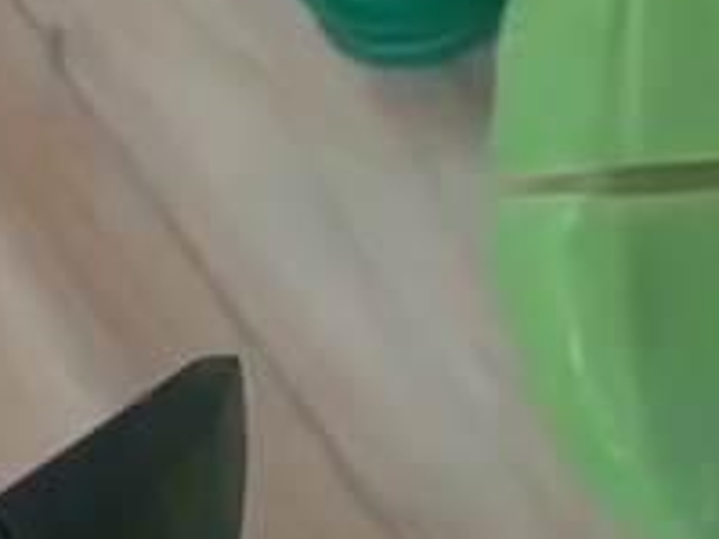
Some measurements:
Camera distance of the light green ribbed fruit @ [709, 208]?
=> ~12.6 centimeters
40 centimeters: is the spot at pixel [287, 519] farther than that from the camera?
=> no
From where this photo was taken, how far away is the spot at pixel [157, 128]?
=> ~20.1 centimeters
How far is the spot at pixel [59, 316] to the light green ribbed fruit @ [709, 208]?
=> ~12.5 centimeters
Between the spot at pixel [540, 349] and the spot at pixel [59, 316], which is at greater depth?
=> the spot at pixel [59, 316]
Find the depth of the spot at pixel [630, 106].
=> ~12.6 centimeters
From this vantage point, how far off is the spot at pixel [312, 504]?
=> ~18.5 centimeters
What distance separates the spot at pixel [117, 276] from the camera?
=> ~20.4 centimeters
